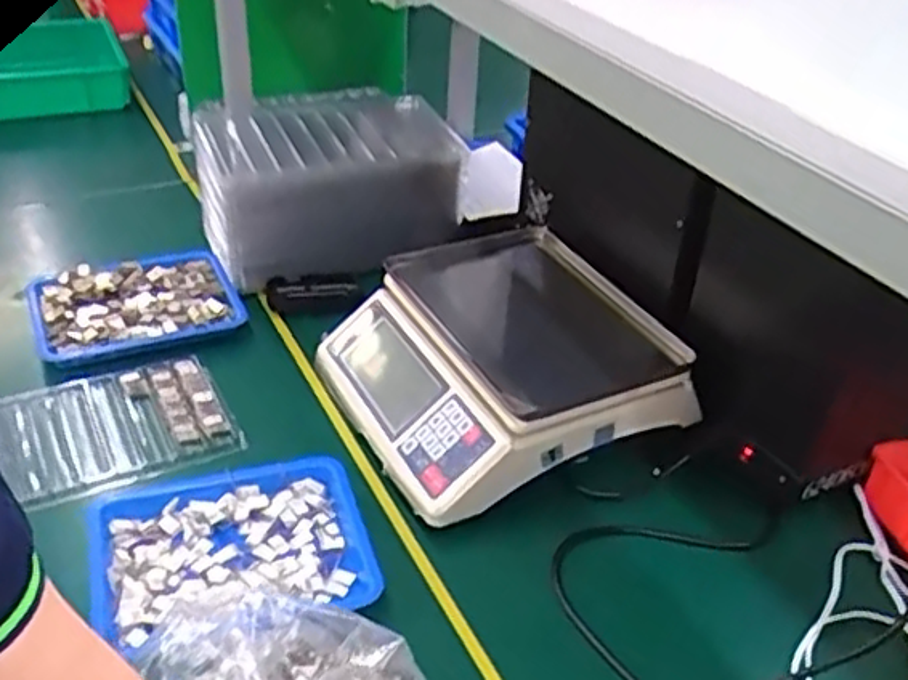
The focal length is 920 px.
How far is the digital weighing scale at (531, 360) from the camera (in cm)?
93.9
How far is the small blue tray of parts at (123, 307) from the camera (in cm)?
105.7
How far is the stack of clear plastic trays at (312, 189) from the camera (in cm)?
116.1
